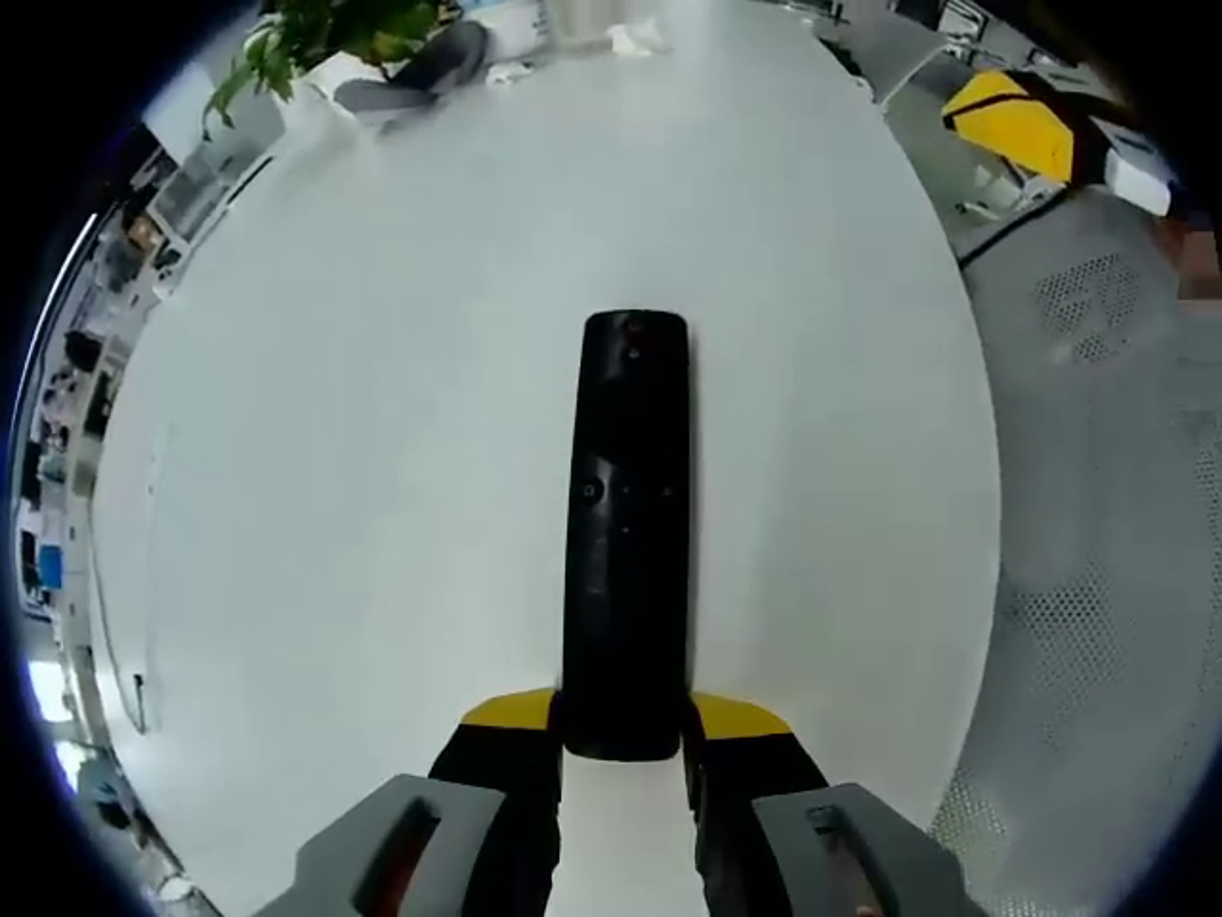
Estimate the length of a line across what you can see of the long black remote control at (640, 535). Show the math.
Real size ≈ 3.5 cm
Edge pixels: (567, 534), (687, 537)
Apparent size = sqrt((687 - 567)^2 + (537 - 534)^2) = 120 px
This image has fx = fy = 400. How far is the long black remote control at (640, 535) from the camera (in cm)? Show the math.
Depth = focal length * real size / apparent size = 400 * 3.5 / 120 = 11.7 cm
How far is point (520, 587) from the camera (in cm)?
13.1
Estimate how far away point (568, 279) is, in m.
0.154
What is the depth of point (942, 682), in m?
0.114
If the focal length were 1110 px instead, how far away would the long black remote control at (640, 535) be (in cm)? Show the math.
Depth = focal length * real size / apparent size = 1110 * 3.5 / 120 = 32.4 cm
